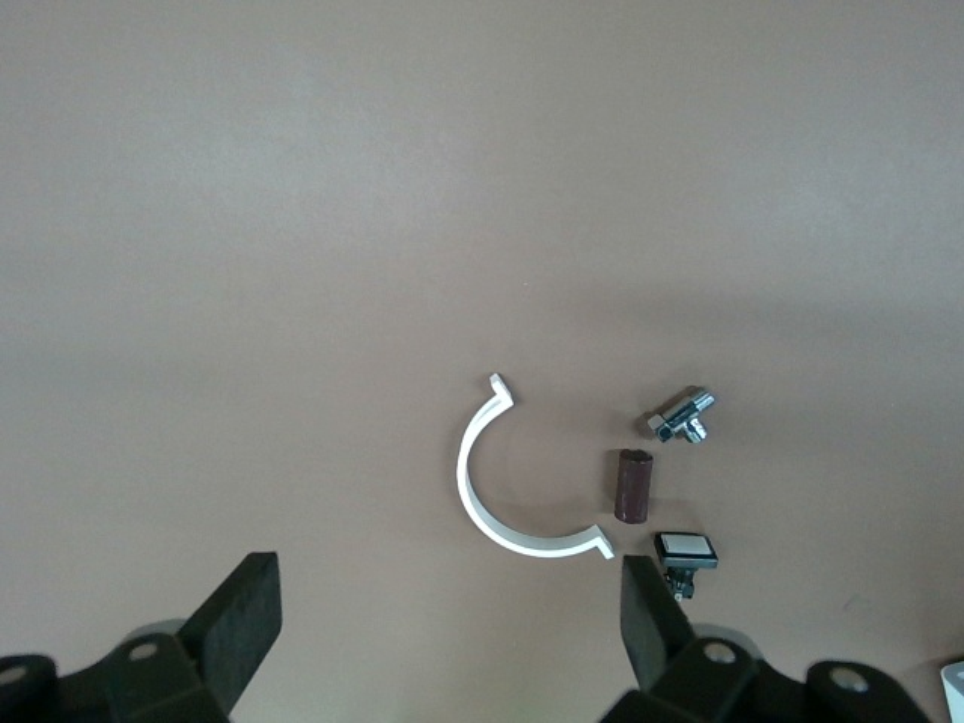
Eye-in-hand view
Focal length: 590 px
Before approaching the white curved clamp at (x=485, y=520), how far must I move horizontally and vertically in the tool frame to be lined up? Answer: 0.9 centimeters to the right, 11.0 centimeters down
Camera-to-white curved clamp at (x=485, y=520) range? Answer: approximately 53.7 centimeters
